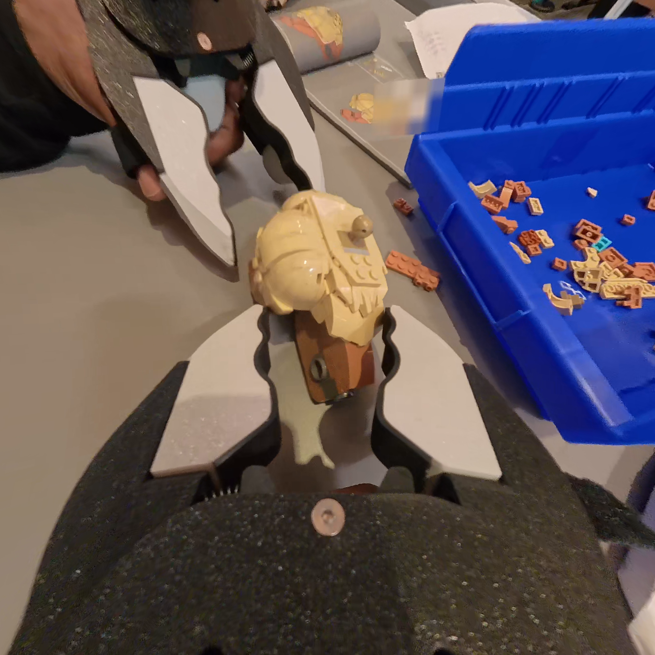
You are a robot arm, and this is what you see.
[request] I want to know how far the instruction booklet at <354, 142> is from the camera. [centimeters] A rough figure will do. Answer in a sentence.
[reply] It's roughly 26 cm from the lens.
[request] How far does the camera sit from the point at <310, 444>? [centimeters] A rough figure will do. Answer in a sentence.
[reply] I'd estimate 15 cm.
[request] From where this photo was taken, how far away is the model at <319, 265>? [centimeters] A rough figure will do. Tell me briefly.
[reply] Close to 12 cm.
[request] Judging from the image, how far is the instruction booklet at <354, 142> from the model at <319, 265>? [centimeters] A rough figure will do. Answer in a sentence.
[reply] My estimate is 21 cm.
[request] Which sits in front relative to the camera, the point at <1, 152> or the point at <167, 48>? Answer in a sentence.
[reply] The closer one is the point at <167, 48>.
